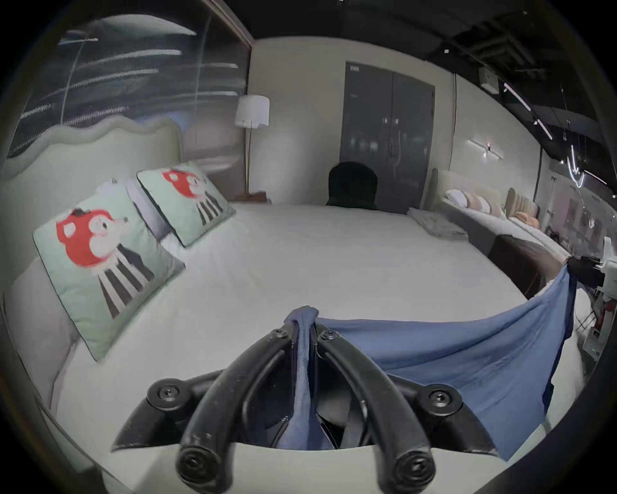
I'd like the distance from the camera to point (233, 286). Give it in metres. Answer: 0.465 metres
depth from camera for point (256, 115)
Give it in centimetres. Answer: 150.1 centimetres
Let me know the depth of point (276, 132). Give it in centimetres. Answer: 215.4 centimetres
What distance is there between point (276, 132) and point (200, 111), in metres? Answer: 1.183 metres
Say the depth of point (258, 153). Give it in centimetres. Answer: 227.4 centimetres
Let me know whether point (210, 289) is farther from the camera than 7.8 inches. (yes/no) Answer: yes
